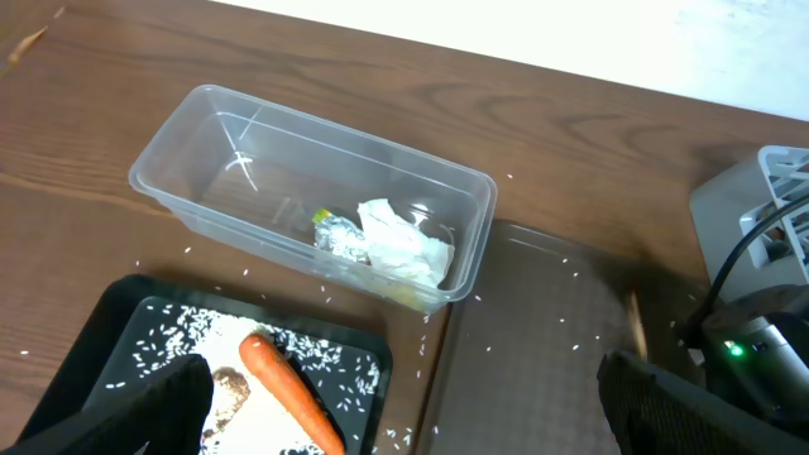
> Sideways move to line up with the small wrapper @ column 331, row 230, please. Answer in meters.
0.079 m left
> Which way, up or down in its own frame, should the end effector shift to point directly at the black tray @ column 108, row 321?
down
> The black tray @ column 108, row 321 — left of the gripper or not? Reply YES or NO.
YES
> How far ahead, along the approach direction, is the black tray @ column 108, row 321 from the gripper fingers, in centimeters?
approximately 22.6 cm
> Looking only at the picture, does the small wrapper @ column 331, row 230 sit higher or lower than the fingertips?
higher
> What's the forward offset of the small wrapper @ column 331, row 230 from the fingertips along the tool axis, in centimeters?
approximately 31.4 cm
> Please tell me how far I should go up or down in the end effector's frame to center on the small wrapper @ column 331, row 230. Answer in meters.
0.120 m down
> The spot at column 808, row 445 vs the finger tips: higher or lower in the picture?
lower
